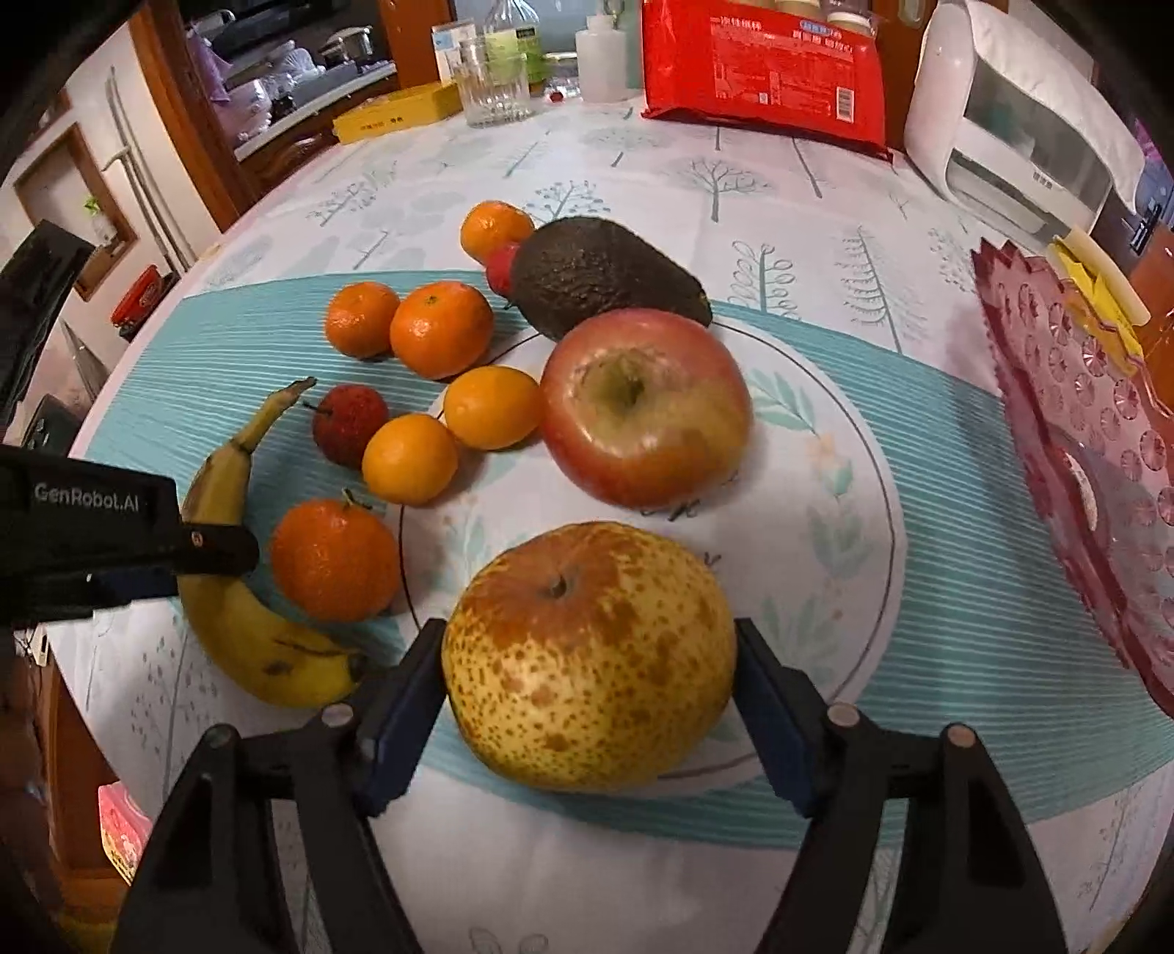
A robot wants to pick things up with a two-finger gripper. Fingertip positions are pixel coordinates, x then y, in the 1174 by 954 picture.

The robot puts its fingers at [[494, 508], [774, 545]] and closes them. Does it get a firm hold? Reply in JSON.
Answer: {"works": false, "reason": "slips"}

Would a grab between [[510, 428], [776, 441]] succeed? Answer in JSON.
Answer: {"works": true}

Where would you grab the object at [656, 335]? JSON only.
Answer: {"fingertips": [[513, 420], [775, 447]]}

